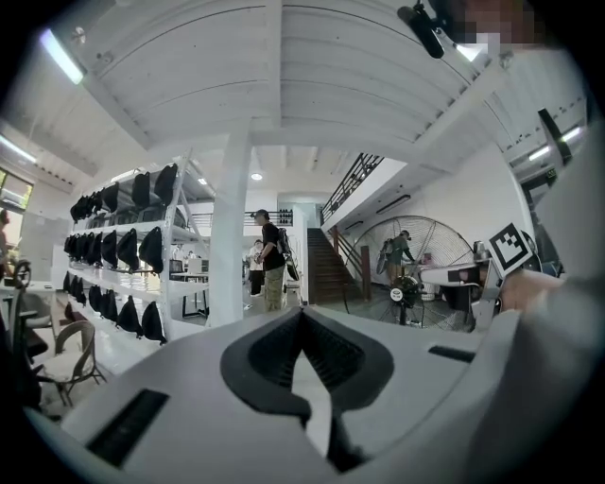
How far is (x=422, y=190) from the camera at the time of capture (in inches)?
110.86

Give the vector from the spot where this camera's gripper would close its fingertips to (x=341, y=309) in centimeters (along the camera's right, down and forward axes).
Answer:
(82.0, 135.0, 247.3)

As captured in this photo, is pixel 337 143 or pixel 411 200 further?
pixel 411 200

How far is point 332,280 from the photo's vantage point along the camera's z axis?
3862 millimetres

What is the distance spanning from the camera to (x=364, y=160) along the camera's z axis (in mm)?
3490

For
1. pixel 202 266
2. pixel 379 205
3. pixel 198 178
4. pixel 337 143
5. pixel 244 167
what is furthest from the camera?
pixel 379 205

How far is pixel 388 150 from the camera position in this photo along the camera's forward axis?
160.7 centimetres

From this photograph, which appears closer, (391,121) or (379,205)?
(391,121)

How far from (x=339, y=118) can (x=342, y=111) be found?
0.111m

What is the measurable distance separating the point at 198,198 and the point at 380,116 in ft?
7.584

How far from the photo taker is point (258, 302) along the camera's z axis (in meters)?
3.288

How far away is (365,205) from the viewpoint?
364.8cm

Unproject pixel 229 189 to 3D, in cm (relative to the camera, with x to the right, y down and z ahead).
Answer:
(-63.0, -44.0, 116.6)

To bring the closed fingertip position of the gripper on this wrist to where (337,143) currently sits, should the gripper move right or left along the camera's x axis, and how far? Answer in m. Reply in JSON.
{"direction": "right", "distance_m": 0.468}

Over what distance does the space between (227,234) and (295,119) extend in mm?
1524

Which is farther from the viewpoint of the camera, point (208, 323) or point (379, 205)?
point (379, 205)

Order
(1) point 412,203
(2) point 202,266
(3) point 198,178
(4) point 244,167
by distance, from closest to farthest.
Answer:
(3) point 198,178 < (4) point 244,167 < (2) point 202,266 < (1) point 412,203

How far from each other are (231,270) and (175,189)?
0.703 metres

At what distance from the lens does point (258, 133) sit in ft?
4.509

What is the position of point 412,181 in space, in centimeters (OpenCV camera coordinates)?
(265.3, -135.6, 270.7)

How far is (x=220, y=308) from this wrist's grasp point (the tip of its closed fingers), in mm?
1210

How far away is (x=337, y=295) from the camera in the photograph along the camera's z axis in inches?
130.19

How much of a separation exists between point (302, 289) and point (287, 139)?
284.9 centimetres

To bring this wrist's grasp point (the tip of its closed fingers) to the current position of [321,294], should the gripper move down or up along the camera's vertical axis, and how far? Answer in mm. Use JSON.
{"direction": "down", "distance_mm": 1319}

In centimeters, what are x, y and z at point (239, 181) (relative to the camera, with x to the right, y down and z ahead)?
(-54.5, -51.5, 119.1)

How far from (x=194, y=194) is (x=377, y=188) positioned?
3.182m

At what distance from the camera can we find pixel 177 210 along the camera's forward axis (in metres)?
0.908
